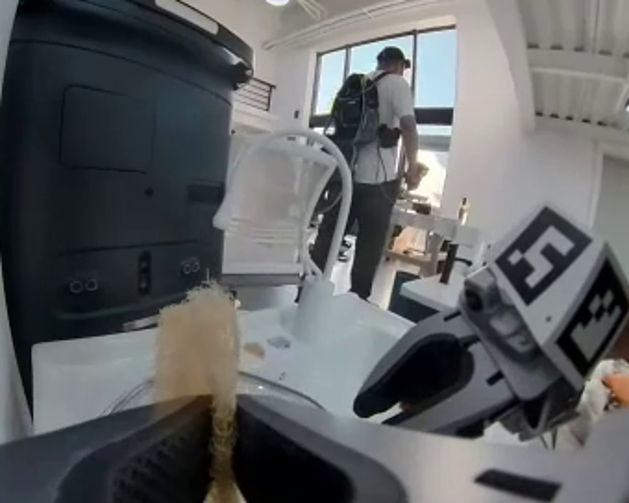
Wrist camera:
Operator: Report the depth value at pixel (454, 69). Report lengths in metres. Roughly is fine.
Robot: Estimated at 4.65 metres.
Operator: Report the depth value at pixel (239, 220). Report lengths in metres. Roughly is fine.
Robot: Estimated at 0.99 metres.
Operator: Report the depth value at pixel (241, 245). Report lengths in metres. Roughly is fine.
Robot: Estimated at 1.01 metres.
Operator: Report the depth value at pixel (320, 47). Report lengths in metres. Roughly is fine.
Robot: Estimated at 6.16 metres.
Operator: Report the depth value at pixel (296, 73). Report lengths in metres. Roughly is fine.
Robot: Estimated at 6.42 metres.
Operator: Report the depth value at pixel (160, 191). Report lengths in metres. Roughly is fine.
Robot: Estimated at 0.44 metres.
